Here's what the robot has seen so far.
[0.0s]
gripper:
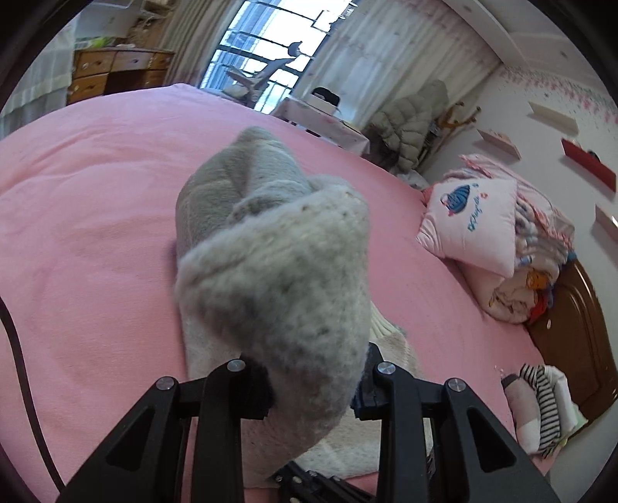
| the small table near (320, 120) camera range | 138 centimetres |
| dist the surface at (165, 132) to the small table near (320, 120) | 122 centimetres |
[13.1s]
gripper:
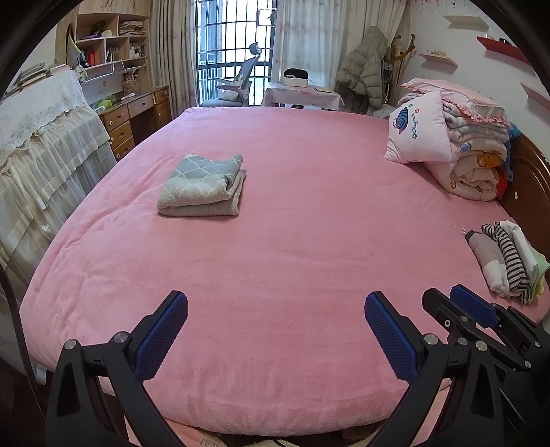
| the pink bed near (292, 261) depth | 43 centimetres |
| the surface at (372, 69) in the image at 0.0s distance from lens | 154 centimetres |
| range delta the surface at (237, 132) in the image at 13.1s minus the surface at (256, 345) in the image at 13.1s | 64 centimetres |
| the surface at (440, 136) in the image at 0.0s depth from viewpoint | 172 centimetres |
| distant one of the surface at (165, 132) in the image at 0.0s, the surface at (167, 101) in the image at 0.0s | the surface at (167, 101) in the image at 0.0s |
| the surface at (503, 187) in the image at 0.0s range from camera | 60 centimetres |
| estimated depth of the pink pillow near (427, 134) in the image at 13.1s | 66 centimetres |
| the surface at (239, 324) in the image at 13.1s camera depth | 33 centimetres |
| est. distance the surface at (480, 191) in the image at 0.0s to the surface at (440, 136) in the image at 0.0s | 154 centimetres |
